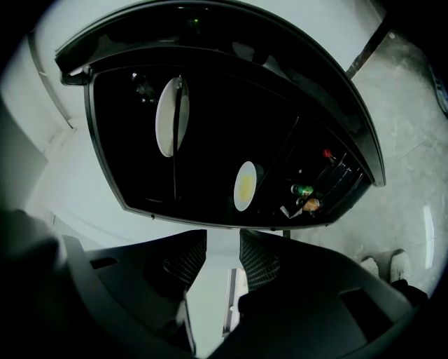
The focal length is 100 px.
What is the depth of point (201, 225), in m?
0.302
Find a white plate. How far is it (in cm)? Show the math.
Pixel: (248, 168)
Edge pixels: (240, 211), (249, 162)
Apparent size = √((249 − 240)² + (211 − 162)²) = 50 px
True size ≈ 15.0 cm
Distance from the camera = focal length × true size / apparent size = 100 × 15.0 / 50 = 30.0 cm
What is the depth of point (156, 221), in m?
0.589
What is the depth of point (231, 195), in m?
0.396
